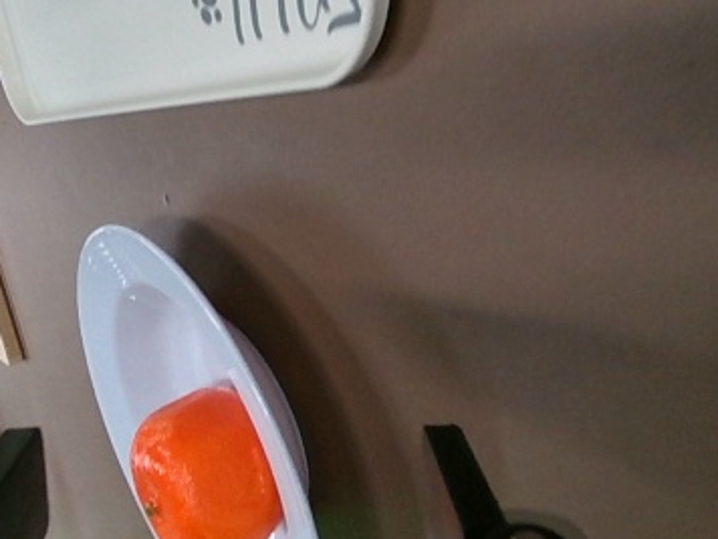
After a horizontal flip (left swapped with right), which half of the image would the orange at (202, 473) be in, left or right? Format: JSON
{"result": "right"}
With the camera turning rightward, would whatever is at the centre of the current view leave the shot earlier or later than the plate at (156, 344)? Format: JSON
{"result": "later"}
Does the left half of the photo contain more or less of the plate at (156, 344) than the right half? Format: JSON
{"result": "more"}
